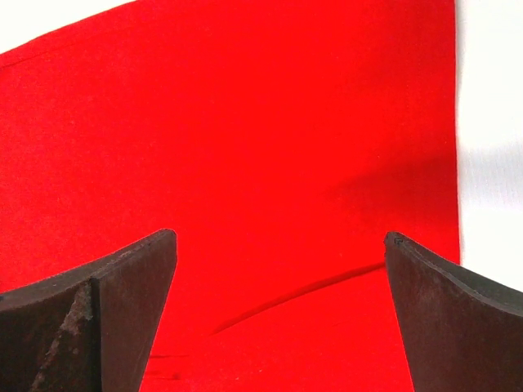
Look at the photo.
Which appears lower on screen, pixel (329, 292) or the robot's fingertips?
pixel (329, 292)
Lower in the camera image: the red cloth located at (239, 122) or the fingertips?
the fingertips
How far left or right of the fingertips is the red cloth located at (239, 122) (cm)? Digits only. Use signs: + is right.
-2.8
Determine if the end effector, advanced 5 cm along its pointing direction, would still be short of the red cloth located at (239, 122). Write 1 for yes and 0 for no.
1
